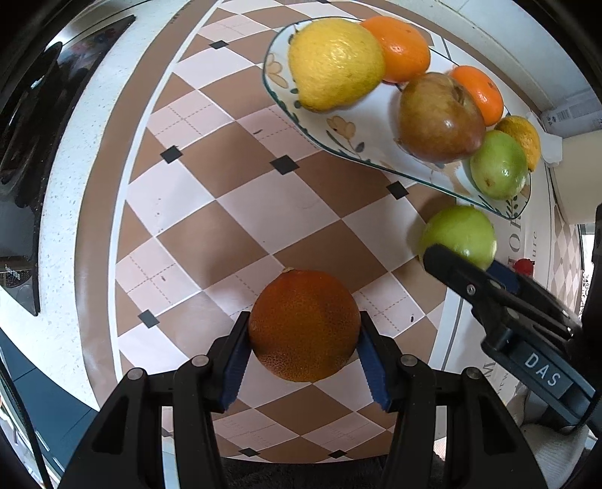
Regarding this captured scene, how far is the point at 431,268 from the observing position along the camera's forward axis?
0.386 feet

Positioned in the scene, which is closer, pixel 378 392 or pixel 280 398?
pixel 378 392

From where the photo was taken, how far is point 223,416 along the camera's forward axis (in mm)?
144

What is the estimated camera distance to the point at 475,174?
0.14m

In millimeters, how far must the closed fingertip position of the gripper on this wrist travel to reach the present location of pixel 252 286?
38

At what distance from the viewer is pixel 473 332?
0.17 m

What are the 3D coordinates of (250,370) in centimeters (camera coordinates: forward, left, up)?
(14.6, 3.7, -8.1)

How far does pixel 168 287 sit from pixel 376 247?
14.6cm

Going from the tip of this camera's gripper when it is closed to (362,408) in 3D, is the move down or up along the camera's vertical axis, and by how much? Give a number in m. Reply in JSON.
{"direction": "down", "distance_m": 0.094}

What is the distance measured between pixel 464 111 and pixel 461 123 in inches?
0.41

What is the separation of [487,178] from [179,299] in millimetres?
239

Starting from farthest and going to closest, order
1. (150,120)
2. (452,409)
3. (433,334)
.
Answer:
(433,334)
(150,120)
(452,409)

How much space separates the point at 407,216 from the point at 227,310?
14.3 centimetres

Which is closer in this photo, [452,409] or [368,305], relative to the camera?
[452,409]

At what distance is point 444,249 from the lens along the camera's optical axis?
4.36 inches

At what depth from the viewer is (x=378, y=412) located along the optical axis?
0.16 meters

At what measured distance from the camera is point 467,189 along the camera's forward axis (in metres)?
0.14

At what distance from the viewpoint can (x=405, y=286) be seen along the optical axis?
6.20 inches

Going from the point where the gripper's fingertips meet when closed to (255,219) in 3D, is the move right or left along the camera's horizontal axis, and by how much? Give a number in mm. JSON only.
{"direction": "left", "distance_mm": 30}

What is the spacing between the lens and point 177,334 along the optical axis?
13.9cm

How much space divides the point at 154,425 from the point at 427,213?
204mm

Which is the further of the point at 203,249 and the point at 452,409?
the point at 203,249

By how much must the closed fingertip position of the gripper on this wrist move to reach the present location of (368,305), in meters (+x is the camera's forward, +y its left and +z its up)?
(0.024, -0.046, 0.000)

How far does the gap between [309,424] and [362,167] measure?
0.671 feet

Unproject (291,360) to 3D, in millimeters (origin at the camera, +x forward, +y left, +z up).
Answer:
(85, 4, -42)

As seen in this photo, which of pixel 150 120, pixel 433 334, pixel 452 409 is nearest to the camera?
pixel 452 409

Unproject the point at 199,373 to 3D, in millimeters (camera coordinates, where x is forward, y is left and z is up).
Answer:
(66, 35, -41)
